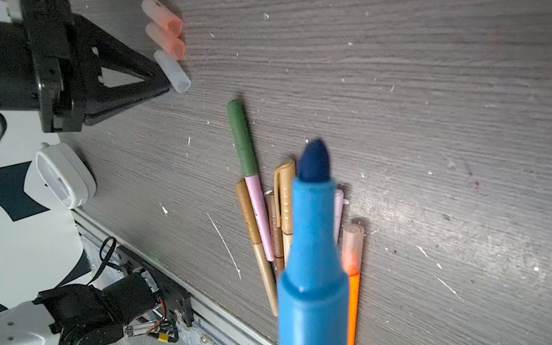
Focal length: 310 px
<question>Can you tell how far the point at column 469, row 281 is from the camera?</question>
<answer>6.9 inches</answer>
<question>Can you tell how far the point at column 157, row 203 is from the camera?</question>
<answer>17.1 inches</answer>
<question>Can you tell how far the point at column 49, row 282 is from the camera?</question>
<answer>28.1 inches</answer>
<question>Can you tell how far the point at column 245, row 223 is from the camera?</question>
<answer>12.5 inches</answer>
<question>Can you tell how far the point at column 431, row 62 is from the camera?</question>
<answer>6.5 inches</answer>
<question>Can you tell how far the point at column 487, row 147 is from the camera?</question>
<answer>6.1 inches</answer>
